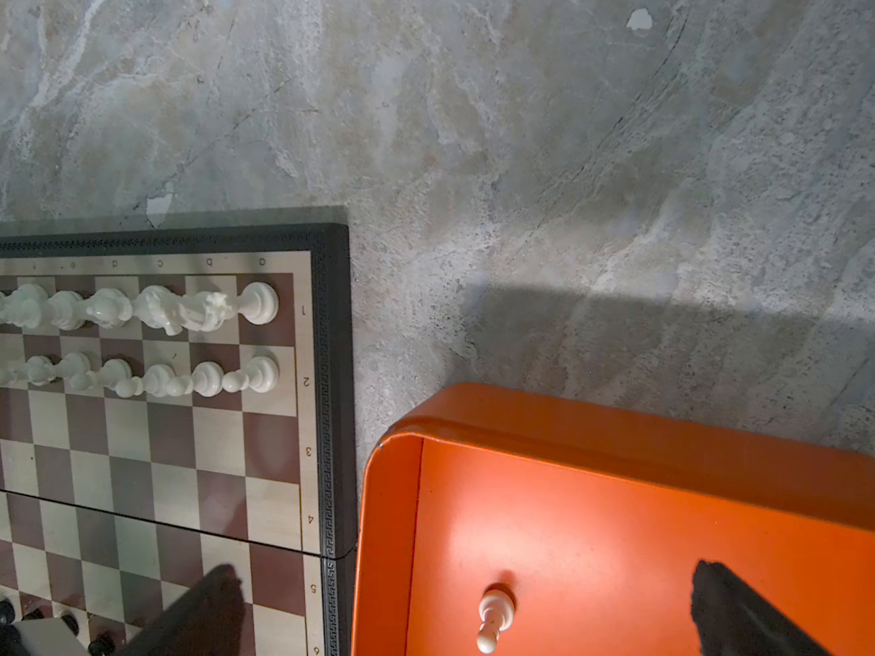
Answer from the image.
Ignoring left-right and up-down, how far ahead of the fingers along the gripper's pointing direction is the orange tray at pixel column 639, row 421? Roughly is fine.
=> about 7 cm
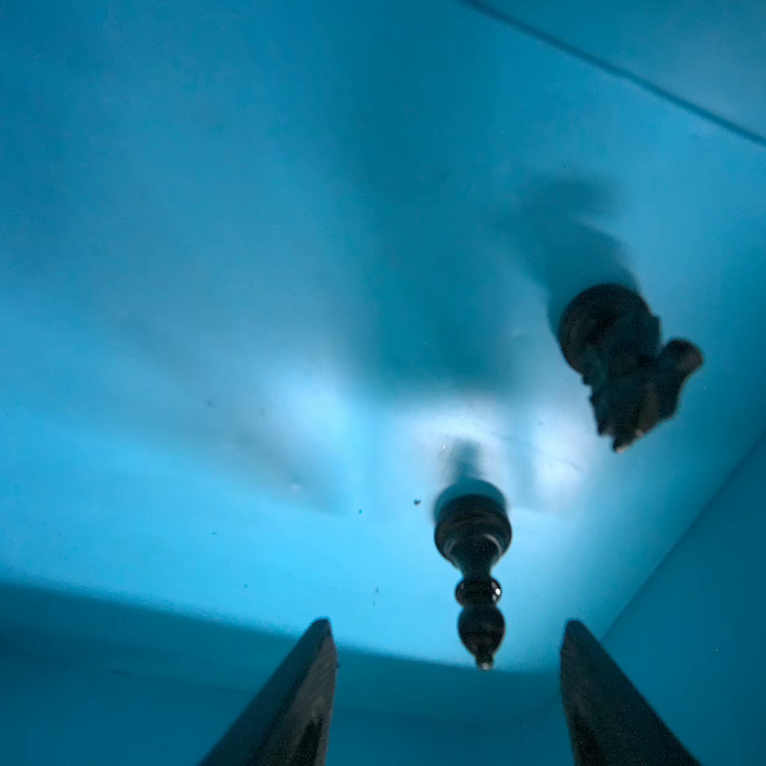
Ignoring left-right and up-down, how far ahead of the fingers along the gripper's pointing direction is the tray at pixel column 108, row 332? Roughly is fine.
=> about 2 cm
